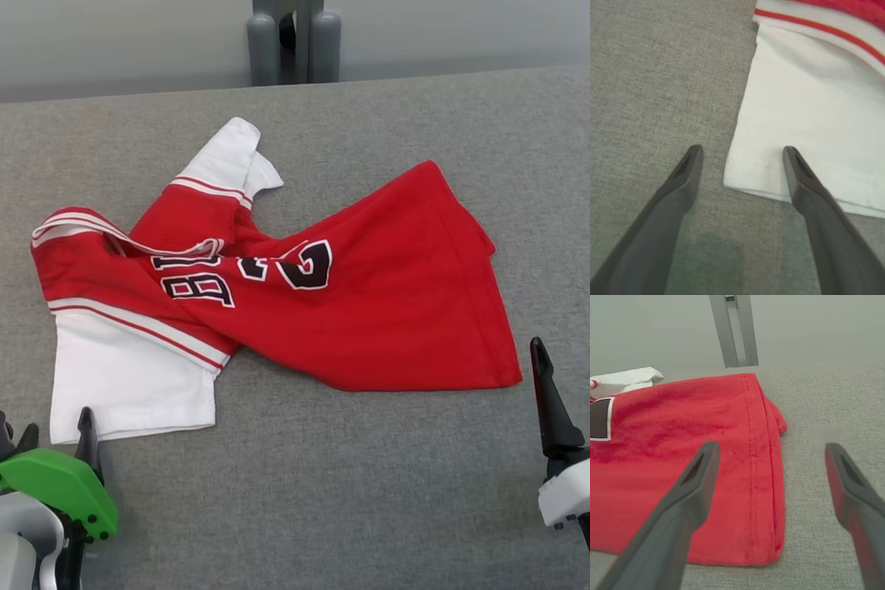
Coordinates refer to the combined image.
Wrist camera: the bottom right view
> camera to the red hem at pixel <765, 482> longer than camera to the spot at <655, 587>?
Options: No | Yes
Yes
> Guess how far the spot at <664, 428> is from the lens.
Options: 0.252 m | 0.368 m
0.252 m
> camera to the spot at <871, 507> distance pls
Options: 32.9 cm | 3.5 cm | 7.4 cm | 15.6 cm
7.4 cm
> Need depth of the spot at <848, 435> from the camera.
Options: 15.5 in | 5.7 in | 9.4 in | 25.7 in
9.4 in
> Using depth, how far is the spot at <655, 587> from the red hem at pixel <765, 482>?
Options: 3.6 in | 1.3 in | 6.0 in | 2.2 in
6.0 in
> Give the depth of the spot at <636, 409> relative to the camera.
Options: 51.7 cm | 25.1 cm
25.1 cm
